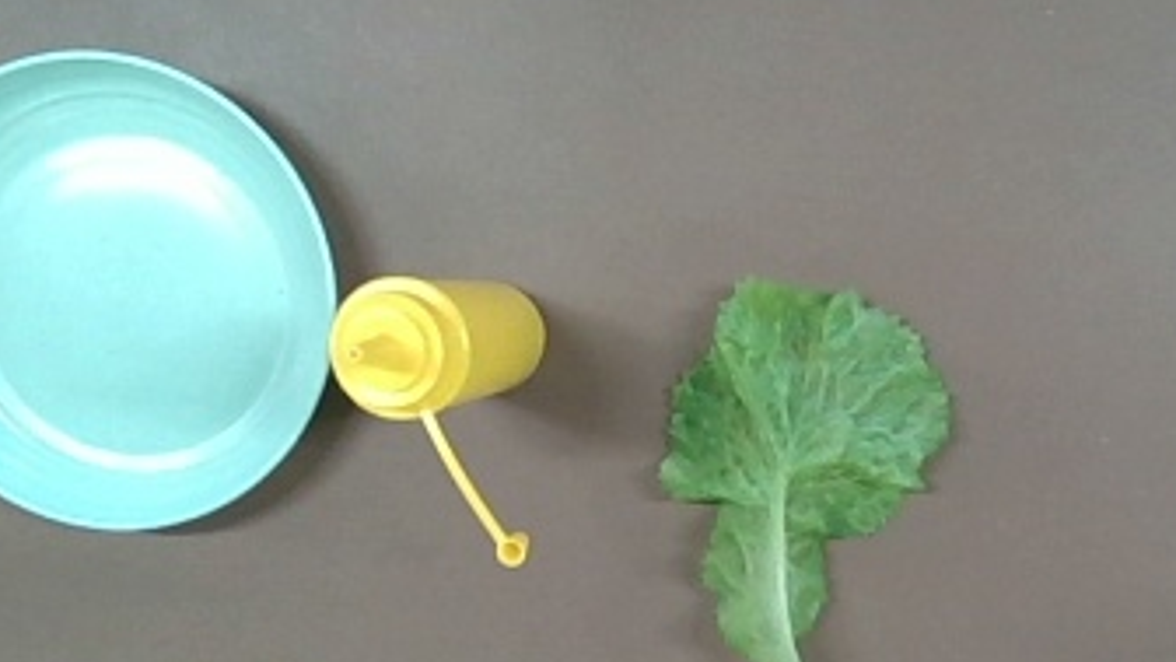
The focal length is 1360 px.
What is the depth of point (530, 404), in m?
0.595
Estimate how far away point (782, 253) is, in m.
0.581
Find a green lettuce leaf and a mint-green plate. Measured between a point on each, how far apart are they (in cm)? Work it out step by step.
Green lettuce leaf: pixel (817, 411), depth: about 57.7 cm
Mint-green plate: pixel (99, 253), depth: about 58.0 cm
Gap across the image: about 31.6 cm
Depth gap = 58.0 - 57.7 = 0.3 cm
Total distance = sqrt(gap across the image^2 + depth gap^2) = sqrt(31.6^2 + 0.3^2) = 31.6 cm
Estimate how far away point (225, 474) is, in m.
0.583
